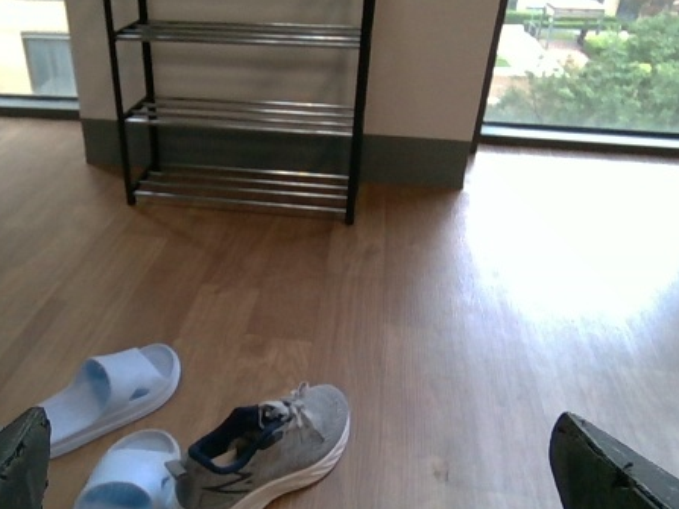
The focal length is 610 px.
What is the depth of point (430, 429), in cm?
76.7
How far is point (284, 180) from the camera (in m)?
1.48
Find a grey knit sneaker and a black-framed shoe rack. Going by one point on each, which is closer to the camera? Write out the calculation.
Grey knit sneaker: at (275, 445), depth ≈ 67.2 cm
Black-framed shoe rack: at (316, 193), depth ≈ 141.3 cm
Comparison: 67.2 < 141.3
Closer to the camera: grey knit sneaker
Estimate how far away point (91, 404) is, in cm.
76.6
